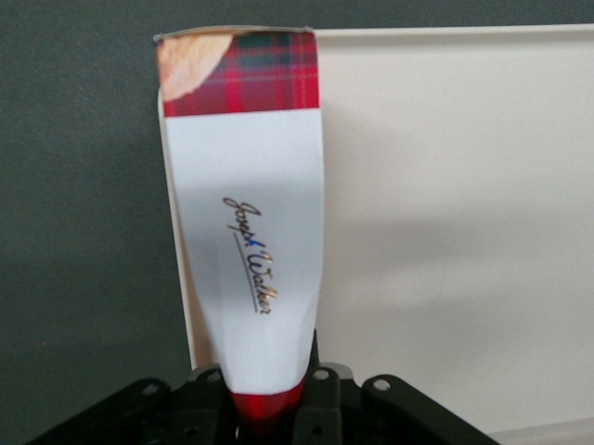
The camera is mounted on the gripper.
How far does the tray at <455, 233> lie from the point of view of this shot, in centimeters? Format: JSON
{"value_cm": 21.4}

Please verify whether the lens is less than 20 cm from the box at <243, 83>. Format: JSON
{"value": true}

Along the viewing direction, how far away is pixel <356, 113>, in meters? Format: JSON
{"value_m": 0.193}

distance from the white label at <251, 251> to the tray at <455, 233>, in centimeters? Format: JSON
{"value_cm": 16.0}

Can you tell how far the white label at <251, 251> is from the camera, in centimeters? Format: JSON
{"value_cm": 9.3}

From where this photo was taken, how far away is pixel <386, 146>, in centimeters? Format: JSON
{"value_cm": 19.8}

